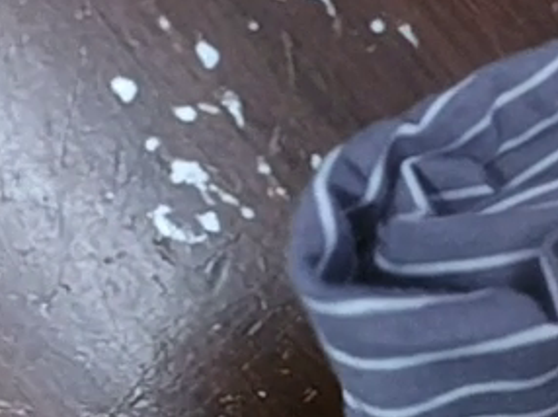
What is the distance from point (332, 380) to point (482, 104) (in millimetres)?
47

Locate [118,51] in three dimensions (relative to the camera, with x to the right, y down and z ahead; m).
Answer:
(-0.024, -0.023, 0.095)

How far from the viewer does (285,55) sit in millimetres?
93

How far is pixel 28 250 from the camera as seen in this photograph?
3.91 inches

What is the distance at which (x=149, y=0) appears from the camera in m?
0.09

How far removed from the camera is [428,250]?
0.268ft

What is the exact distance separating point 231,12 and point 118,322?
0.162 ft

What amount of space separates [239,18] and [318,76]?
0.01 m

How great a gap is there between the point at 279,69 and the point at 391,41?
1.6 centimetres

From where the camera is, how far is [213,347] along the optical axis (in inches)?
3.90

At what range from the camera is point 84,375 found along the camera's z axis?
101 millimetres

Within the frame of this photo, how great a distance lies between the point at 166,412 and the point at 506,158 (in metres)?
0.06

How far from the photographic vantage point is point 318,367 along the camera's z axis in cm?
9.8

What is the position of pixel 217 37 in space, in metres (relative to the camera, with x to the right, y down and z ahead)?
(-0.009, -0.024, 0.093)

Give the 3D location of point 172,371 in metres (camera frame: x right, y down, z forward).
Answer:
(-0.017, 0.025, 0.100)

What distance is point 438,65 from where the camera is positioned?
0.09 metres

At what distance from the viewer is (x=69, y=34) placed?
9.5 cm

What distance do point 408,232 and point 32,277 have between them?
59 millimetres
